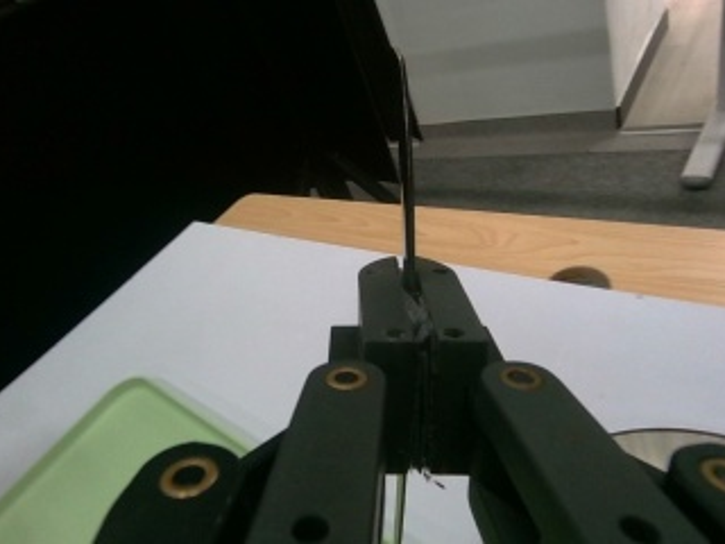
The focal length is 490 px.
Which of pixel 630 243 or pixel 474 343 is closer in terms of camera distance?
pixel 474 343

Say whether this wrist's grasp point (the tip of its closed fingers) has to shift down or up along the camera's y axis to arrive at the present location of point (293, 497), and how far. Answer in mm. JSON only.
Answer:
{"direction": "down", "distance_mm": 17}

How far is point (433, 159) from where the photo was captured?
1.889 meters

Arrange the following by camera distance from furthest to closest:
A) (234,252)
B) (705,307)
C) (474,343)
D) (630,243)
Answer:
(234,252)
(630,243)
(705,307)
(474,343)

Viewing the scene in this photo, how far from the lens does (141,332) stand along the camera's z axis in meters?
0.560

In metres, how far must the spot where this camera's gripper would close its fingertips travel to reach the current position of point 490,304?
0.296

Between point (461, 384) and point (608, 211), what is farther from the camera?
point (608, 211)

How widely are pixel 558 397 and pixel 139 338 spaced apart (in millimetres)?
563

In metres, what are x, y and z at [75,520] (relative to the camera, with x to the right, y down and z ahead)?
(-0.229, 0.198, 0.390)

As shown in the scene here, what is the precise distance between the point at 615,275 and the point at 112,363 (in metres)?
0.508

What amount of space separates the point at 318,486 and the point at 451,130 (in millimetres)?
2007

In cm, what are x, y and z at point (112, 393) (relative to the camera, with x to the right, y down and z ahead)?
(-24.5, 11.9, 47.9)

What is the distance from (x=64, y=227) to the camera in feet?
3.607

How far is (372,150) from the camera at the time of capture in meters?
1.552

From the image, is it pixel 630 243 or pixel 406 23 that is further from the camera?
pixel 406 23

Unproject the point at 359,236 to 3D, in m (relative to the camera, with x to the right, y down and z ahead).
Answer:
(-0.004, -0.041, 0.573)

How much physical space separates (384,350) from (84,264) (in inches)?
49.15

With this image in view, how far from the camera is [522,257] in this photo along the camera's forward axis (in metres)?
0.448

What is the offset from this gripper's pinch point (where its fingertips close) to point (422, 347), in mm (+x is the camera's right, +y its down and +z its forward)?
(2, 7, -28)

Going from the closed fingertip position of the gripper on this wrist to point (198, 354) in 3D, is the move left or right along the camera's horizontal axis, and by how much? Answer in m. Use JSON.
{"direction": "left", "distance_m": 0.172}

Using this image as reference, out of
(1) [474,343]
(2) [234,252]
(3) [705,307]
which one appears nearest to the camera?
(1) [474,343]

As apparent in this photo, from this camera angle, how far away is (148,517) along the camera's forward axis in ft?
0.163

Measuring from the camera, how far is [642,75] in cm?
172.2

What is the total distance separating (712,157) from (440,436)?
1.521 meters

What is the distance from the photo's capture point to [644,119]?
5.151 ft

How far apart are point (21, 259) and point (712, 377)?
1.208m

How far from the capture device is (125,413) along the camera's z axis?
464 mm
